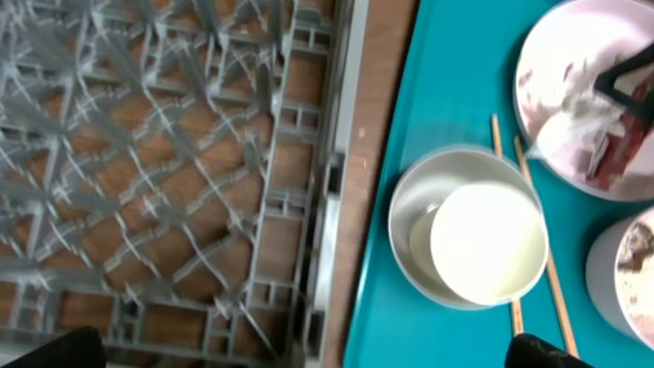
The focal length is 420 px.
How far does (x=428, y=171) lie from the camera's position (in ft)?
1.092

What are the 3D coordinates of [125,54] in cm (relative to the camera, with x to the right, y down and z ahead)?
(-13.9, -8.9, 28.4)

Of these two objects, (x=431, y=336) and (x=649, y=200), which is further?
(x=649, y=200)

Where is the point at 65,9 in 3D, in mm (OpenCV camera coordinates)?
(-214, -142, 334)

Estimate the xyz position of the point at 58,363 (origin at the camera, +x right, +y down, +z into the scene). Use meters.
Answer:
(-0.050, 0.034, 0.074)

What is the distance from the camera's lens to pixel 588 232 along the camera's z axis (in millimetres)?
375

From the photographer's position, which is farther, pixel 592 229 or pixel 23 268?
pixel 592 229

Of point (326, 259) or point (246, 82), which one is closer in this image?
point (326, 259)

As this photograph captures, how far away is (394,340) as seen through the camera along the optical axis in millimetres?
338

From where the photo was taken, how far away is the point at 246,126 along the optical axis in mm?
348

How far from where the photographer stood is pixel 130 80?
316 millimetres

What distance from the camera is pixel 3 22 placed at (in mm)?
325

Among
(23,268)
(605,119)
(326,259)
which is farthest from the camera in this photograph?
(605,119)

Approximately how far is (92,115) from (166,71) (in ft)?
0.339

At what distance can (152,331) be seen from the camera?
308 millimetres

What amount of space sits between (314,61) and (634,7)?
291mm

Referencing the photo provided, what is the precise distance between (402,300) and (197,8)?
27.6cm

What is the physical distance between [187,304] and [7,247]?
0.145 metres

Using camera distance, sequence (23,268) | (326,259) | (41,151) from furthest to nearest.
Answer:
(41,151)
(23,268)
(326,259)

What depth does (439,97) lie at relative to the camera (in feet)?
1.244

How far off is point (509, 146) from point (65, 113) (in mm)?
372

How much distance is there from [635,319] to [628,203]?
0.101 meters

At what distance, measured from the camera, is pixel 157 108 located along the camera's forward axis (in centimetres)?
31.1
